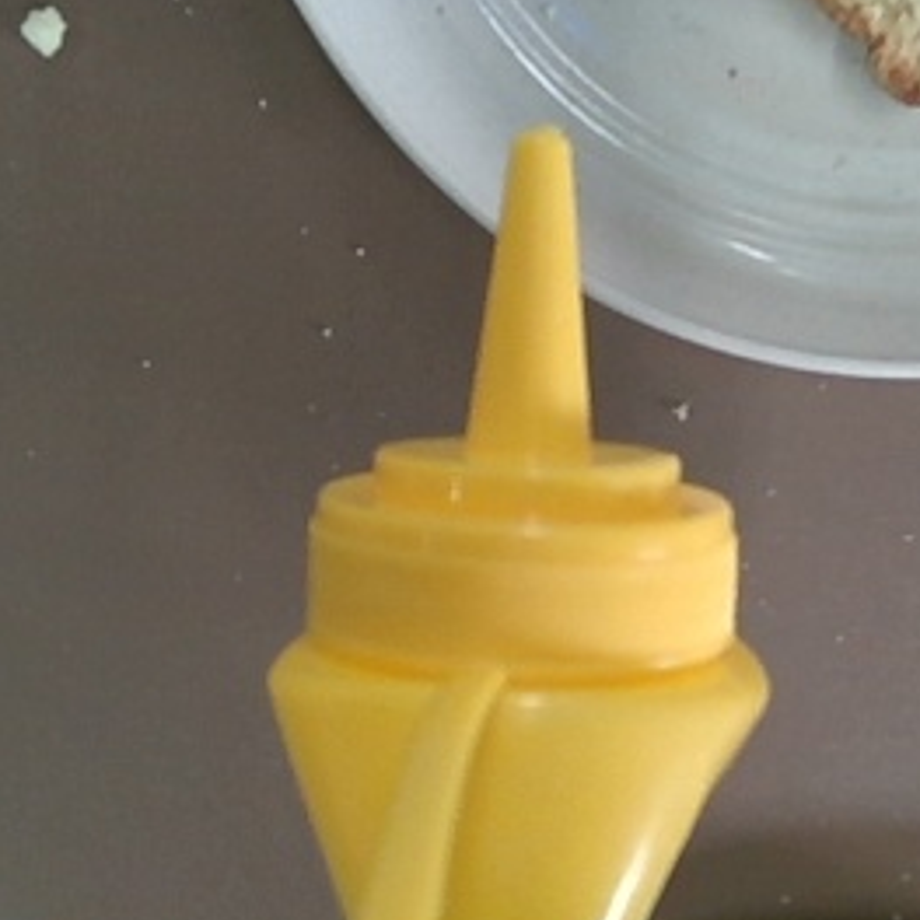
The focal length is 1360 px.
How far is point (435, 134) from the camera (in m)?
0.21
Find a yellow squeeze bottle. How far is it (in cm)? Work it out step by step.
Position in the image: (543, 561)
Edge pixels: (273, 704), (695, 820)
Apparent size = √((695 − 273)² + (820 − 704)²) = 438 px
Physical size ≈ 4.2 cm
Distance = focal length × physical size / apparent size = 1360 × 4.2 / 438 = 13.0 cm
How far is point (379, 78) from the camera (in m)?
0.20
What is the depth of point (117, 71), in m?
0.23
